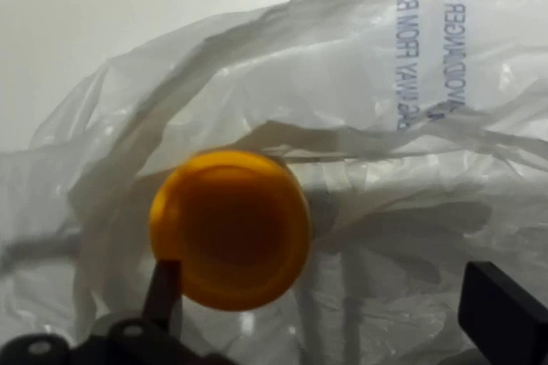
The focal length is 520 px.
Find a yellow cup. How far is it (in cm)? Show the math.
Position in the image: (231, 229)
Edges: (148, 230), (311, 230)
Size in pixels = 311 - 148 = 163 px
Physical size ≈ 4.9 cm
Depth = focal length × physical size / size in pixels = 520 × 4.9 / 163 = 15.6 cm
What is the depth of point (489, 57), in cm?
13.5
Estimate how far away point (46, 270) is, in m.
0.140
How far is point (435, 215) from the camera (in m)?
0.188
